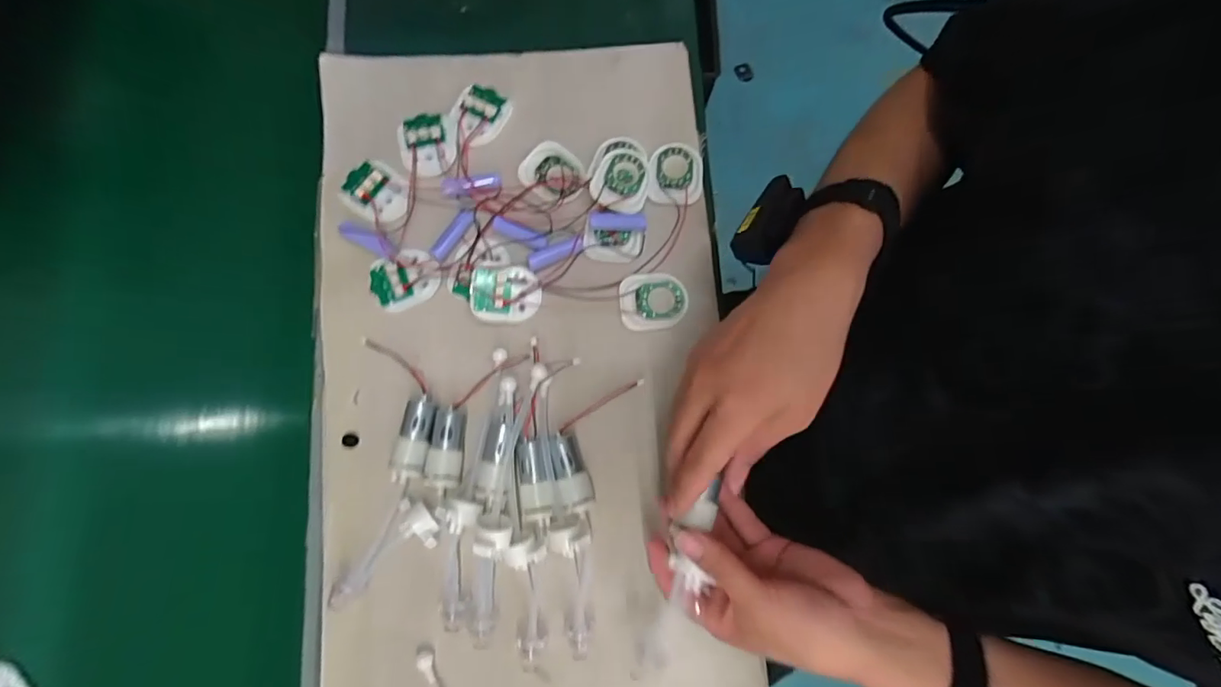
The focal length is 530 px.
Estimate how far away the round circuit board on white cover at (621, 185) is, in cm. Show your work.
Endpoints: (622, 148), (622, 212)
Physical size ~ 5.6 cm
Size in the image = 212 - 148 = 64 px
Depth = focal length * physical size / size in the image = 530 * 5.6 / 64 = 46.4 cm
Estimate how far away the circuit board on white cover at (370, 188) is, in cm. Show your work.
Endpoints: (339, 192), (408, 192)
Physical size ~ 5.9 cm
Size in the image = 408 - 339 = 69 px
Depth = focal length * physical size / size in the image = 530 * 5.9 / 69 = 45.3 cm
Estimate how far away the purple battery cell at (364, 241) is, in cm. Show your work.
Endpoints: (340, 224), (395, 253)
Physical size ~ 5.2 cm
Size in the image = sqrt((395 - 340)**2 + (253 - 224)**2) = 62 px
Depth = focal length * physical size / size in the image = 530 * 5.2 / 62 = 44.5 cm
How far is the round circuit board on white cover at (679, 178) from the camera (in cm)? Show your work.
Endpoints: (676, 142), (676, 205)
Physical size ~ 5.6 cm
Size in the image = 205 - 142 = 63 px
Depth = focal length * physical size / size in the image = 530 * 5.6 / 63 = 47.1 cm
